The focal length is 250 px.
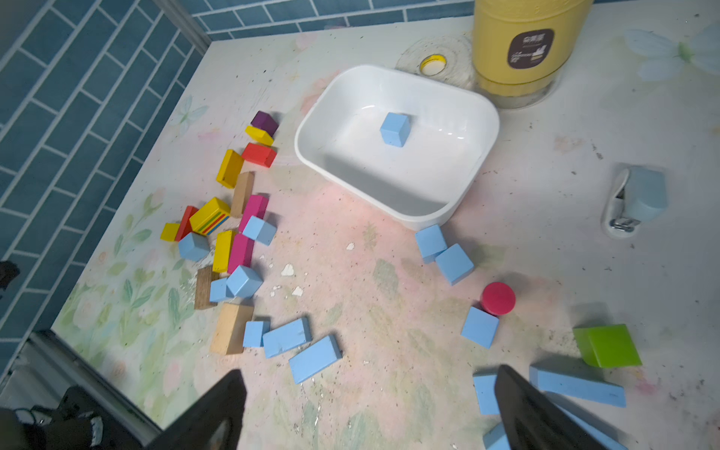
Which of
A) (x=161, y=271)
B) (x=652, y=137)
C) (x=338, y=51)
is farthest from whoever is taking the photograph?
(x=338, y=51)

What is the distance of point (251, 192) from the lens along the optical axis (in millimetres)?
450

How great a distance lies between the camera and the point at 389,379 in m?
0.287

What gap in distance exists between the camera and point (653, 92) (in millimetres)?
296

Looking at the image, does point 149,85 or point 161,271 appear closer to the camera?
point 161,271

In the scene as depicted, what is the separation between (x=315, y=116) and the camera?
1.239ft

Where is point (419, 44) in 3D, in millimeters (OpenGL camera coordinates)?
(96, 303, -436)

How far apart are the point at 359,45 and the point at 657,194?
1.604ft

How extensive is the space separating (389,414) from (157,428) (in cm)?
34.7

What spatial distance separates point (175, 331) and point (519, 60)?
1.930 ft

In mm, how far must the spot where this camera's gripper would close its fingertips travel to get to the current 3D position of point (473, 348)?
220

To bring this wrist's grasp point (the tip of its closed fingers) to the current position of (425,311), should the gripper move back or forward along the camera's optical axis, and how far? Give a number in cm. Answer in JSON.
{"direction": "forward", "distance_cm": 20.2}

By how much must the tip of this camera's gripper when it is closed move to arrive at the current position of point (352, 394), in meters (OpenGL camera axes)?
(-0.014, -0.123, -0.198)

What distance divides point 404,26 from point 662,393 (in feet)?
1.891

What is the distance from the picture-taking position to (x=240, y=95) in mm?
566

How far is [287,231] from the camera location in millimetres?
399

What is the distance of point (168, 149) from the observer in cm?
58.8

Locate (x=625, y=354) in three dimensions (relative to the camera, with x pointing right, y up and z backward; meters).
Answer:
(0.219, -0.094, -0.211)

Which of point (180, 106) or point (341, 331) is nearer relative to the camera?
point (341, 331)

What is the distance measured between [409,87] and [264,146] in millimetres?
269

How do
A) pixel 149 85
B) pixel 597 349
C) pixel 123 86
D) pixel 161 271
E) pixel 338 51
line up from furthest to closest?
pixel 149 85
pixel 123 86
pixel 338 51
pixel 161 271
pixel 597 349

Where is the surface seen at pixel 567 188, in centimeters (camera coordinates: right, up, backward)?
(23.6, 4.9, -29.3)

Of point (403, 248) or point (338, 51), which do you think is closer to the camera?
point (403, 248)

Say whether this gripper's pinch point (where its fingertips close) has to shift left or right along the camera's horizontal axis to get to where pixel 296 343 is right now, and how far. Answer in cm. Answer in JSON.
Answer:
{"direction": "left", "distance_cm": 8.5}

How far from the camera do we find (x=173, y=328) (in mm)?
410

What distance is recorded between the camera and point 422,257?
292mm

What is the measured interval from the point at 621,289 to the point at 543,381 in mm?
121
